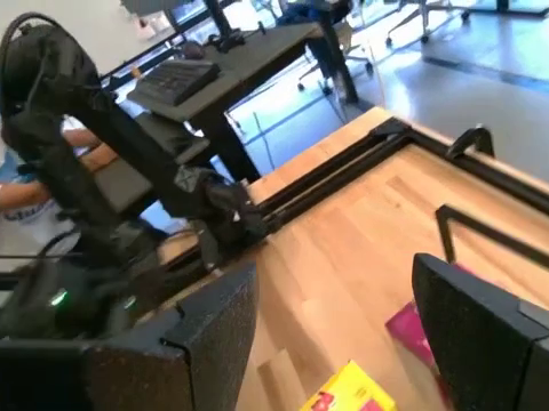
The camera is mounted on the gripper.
The range offset of pixel (x=222, y=148) beyond pixel (x=307, y=332) is 51.0 cm.
Seen from the camera, pixel (x=382, y=259) lies at a depth of 50.6 cm.
The distance between the lens and pixel (x=334, y=273) is 53.0 cm.
